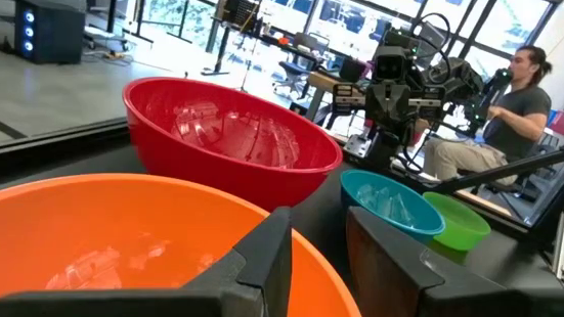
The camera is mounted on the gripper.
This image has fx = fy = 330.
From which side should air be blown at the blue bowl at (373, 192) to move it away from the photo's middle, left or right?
left
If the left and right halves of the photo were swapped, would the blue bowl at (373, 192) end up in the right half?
no
